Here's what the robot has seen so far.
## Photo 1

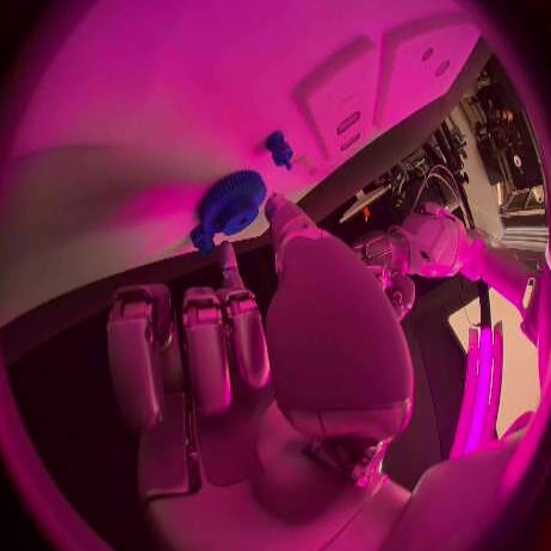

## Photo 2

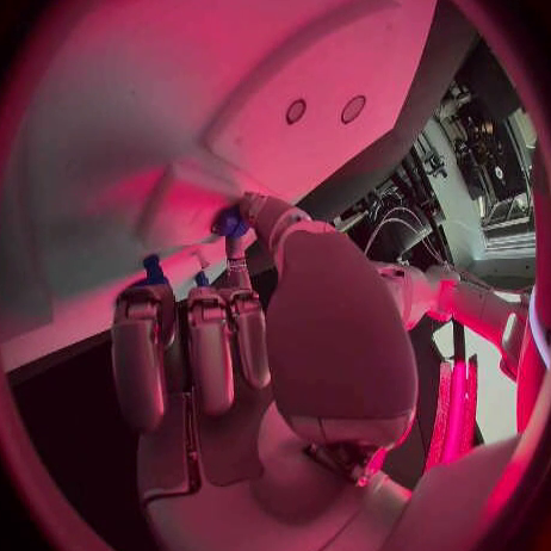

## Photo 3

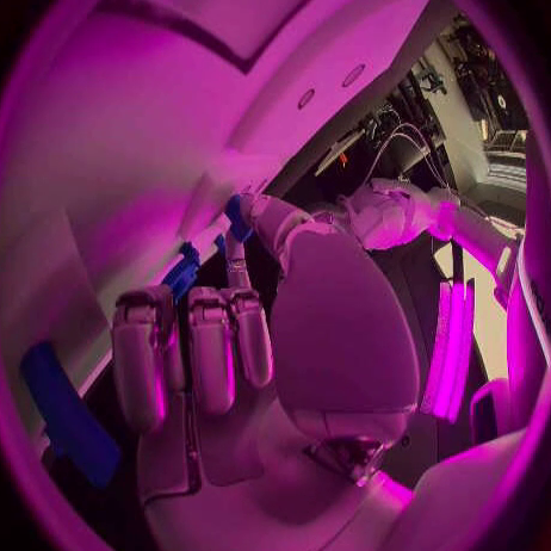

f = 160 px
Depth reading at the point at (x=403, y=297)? 166.8 cm.
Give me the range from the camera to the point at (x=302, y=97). 6.7 cm.
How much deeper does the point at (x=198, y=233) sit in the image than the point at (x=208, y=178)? 3.7 cm.
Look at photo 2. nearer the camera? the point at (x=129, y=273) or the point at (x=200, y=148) The point at (x=200, y=148).
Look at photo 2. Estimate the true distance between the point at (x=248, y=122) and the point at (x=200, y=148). 2.6 cm.
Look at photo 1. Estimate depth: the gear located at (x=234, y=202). 11.5 cm.
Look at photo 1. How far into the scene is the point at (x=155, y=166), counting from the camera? 5.9 cm.
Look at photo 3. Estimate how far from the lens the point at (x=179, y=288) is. 16.2 cm.
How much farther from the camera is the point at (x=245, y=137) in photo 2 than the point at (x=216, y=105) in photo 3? 2.1 cm.
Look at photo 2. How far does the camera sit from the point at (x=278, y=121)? 6.8 cm.
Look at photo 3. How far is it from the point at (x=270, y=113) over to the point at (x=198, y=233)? 8.7 cm.
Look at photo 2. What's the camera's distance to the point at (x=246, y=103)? 5.2 cm.
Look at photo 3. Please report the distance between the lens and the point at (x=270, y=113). 6.2 cm.
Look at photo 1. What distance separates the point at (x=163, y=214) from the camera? 9.2 cm.
